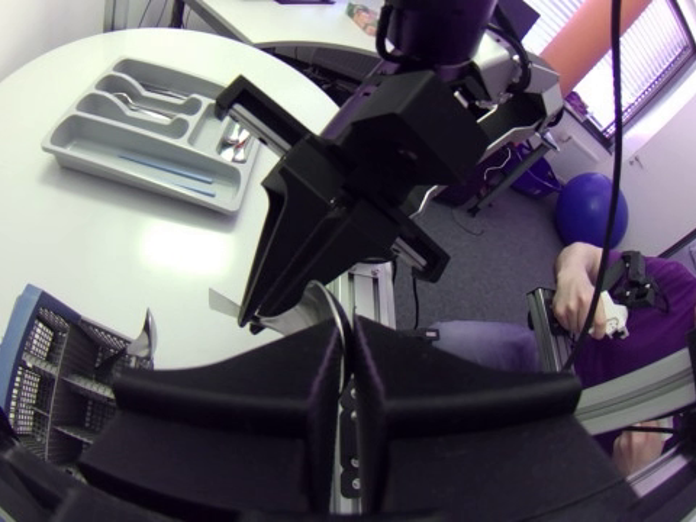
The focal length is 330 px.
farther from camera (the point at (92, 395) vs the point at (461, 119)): the point at (92, 395)
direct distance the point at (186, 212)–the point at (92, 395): 0.305 metres
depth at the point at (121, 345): 0.265 metres
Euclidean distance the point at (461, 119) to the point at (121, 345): 0.341 metres
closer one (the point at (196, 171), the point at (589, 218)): the point at (196, 171)
